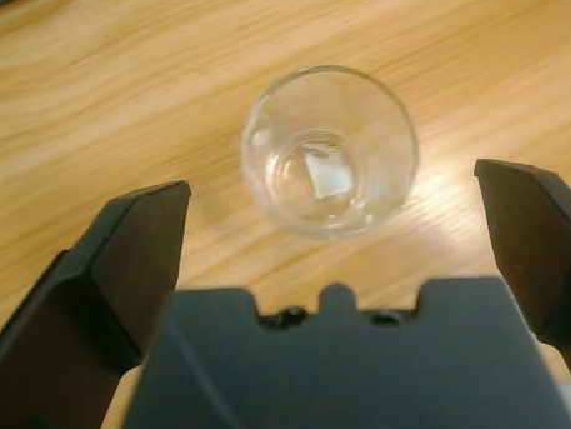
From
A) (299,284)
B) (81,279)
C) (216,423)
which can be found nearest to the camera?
(216,423)

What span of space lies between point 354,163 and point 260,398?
0.652ft

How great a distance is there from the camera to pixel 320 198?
230 millimetres

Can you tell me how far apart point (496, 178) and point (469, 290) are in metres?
0.061

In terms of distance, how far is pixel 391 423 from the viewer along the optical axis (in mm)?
41

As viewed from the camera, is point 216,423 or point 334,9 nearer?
point 216,423

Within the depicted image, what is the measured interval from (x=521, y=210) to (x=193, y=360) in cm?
8.4

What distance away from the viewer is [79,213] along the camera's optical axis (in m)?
0.230

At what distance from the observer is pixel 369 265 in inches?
8.98

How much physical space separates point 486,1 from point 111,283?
0.280 m

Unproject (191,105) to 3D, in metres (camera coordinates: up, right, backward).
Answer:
(0.066, -0.057, -0.233)

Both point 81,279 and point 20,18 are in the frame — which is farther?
point 20,18

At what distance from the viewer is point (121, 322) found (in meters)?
0.086

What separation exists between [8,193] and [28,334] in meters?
0.202

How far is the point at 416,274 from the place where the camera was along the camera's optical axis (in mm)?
228

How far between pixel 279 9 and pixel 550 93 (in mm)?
190

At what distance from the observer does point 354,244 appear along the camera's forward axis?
22.9cm

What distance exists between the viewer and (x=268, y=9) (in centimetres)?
23.6

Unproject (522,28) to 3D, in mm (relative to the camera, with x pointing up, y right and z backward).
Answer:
(128, 162, -235)

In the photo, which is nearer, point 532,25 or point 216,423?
point 216,423

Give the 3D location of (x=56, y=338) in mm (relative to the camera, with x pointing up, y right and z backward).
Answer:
(-23, -42, -74)

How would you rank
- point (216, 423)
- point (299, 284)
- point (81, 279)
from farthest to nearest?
point (299, 284), point (81, 279), point (216, 423)

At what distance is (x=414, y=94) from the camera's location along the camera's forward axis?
0.233 metres
